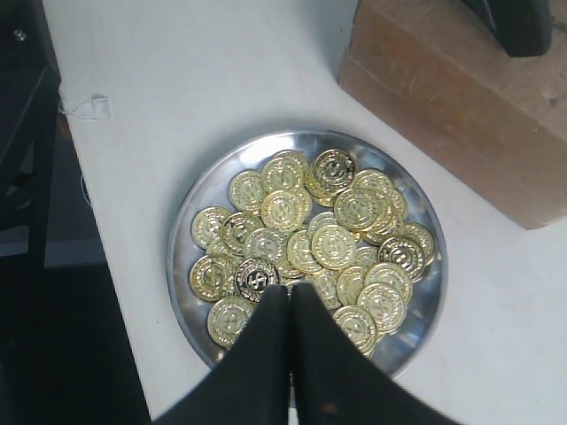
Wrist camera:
distance from the plate seen at (190, 221) to point (45, 148)?
17.9 cm.

With point (540, 192) as zero, what's the depth of point (135, 62)?
9.6 cm.

Out of point (45, 148) and the plate seen at (190, 221), which is closer in?
The plate seen at (190, 221).

Say the depth of point (498, 305).
31.8 cm.

how far away is point (86, 328) from the camera in this shot
44.9 cm.

Depth of point (246, 145) from the viewer?
34.5 cm.

I want to know how far point (290, 264) is from the camera.
32.2 cm.

How far is point (86, 328) to point (290, 264)?
25.6 cm.

